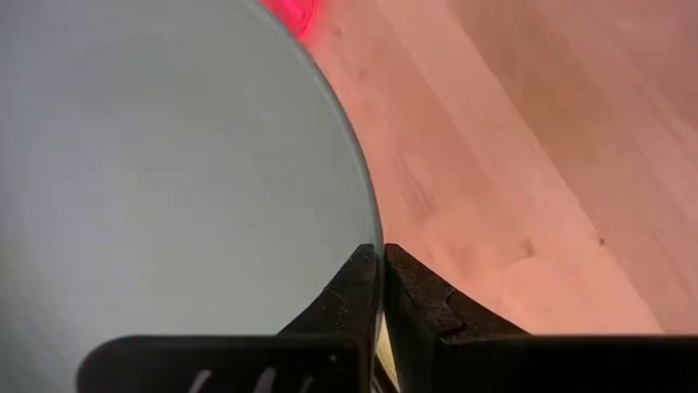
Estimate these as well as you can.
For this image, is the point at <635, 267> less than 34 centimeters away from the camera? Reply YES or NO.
YES.
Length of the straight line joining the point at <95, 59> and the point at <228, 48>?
5.4 centimeters.
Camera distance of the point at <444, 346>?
5.8 centimeters.
